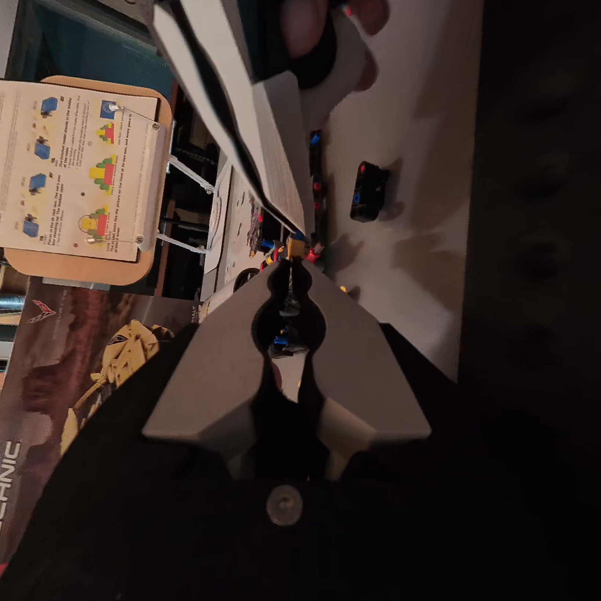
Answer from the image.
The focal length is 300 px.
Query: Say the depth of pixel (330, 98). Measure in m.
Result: 0.115 m
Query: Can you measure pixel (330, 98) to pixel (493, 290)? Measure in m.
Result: 0.092 m
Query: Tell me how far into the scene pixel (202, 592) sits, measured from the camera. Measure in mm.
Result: 41 mm
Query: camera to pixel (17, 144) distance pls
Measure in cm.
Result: 47.7 cm
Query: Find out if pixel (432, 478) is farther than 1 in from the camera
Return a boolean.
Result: true
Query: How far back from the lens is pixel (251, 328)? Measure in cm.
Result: 9.3 cm
